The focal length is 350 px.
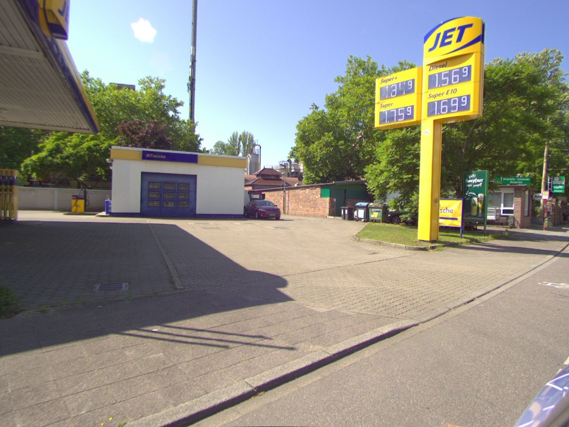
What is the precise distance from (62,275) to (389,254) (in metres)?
8.58

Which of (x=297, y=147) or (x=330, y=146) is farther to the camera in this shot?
(x=297, y=147)

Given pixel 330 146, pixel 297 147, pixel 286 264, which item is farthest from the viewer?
pixel 297 147

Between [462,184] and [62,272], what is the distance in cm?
2125

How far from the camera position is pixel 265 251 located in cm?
1025

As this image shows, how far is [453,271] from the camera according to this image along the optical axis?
863 centimetres

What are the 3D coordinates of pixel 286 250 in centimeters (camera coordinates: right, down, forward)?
(6, 109, 1087)

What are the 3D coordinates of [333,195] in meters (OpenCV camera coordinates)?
(4.59, -1.62, 33.57)

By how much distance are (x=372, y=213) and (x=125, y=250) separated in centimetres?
1931

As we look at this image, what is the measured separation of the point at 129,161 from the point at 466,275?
70.4 ft

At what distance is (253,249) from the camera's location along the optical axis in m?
10.8

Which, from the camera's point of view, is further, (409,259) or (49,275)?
(409,259)

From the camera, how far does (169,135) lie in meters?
44.9

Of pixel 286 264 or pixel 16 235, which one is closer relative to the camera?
pixel 286 264

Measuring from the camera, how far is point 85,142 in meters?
32.2

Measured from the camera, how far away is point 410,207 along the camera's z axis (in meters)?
19.4

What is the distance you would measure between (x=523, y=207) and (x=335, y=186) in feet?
50.5

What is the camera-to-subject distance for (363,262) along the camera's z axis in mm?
9182

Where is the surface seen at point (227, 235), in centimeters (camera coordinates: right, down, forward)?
(-232, 87, 1424)

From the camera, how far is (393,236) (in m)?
14.6

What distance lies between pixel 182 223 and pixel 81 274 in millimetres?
13548

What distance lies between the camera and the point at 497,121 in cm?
2249

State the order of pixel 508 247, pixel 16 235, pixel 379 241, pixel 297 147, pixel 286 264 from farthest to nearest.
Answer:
pixel 297 147 > pixel 508 247 > pixel 379 241 > pixel 16 235 > pixel 286 264
